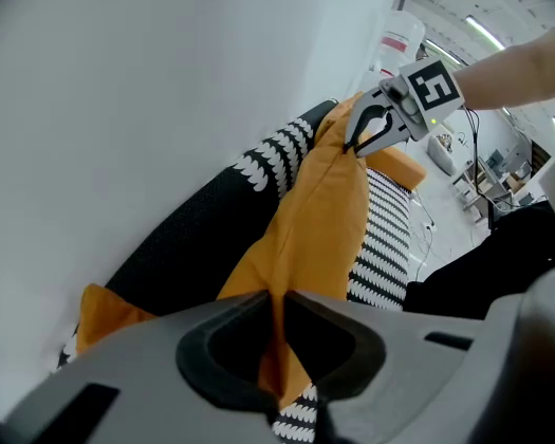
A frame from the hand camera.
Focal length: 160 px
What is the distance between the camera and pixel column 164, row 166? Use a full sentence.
Pixel column 164, row 166 is at a depth of 17.0 centimeters.
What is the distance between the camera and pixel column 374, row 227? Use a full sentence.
Pixel column 374, row 227 is at a depth of 61.4 centimeters.
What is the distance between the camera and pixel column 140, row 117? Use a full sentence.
Pixel column 140, row 117 is at a depth of 11.1 centimeters.
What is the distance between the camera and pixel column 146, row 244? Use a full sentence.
Pixel column 146, row 244 is at a depth of 18.2 centimeters.
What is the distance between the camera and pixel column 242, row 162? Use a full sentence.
Pixel column 242, row 162 is at a depth of 28.7 centimeters.
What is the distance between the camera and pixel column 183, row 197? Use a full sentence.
Pixel column 183, row 197 is at a depth of 22.1 centimeters.
